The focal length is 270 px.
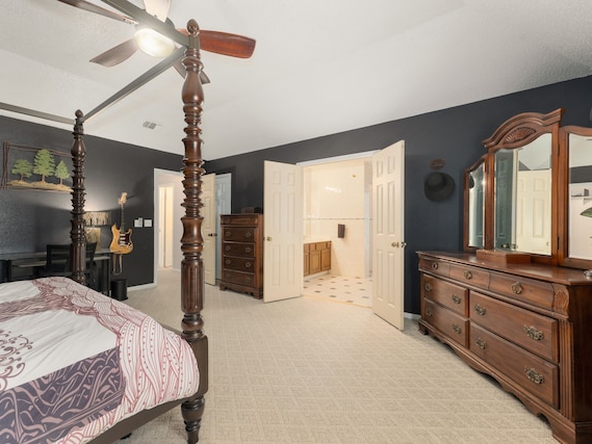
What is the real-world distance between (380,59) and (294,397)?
337cm

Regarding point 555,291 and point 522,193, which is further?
point 522,193

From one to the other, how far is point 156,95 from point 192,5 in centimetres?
209

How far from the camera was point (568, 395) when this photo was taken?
157 centimetres

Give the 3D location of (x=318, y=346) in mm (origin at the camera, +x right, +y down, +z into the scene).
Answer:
(237, 1287, 2792)

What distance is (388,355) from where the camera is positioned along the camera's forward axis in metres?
2.61

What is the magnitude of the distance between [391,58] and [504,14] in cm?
99

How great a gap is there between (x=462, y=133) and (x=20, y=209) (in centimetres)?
595

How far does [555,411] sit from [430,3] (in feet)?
10.2

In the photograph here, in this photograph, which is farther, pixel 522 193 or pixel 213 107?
pixel 213 107

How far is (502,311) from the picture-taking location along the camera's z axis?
2.02 metres

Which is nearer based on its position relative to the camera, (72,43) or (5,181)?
(72,43)

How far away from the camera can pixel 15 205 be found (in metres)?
3.76

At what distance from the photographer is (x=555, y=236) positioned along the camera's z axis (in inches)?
86.2

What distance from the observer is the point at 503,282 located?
2016 mm

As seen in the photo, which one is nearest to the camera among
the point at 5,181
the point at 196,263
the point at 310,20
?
the point at 196,263

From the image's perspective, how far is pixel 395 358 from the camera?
2.55 m

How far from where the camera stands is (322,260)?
6.43 m

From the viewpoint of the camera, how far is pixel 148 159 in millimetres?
5206

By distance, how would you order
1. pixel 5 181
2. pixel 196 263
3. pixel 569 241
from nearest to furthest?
1. pixel 196 263
2. pixel 569 241
3. pixel 5 181

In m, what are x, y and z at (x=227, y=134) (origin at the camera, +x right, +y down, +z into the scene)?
(-1.30, -1.66, 5.15)

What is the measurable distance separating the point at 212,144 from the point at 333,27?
3.63 m

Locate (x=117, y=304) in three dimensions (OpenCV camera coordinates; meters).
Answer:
(-1.11, 0.51, 1.68)
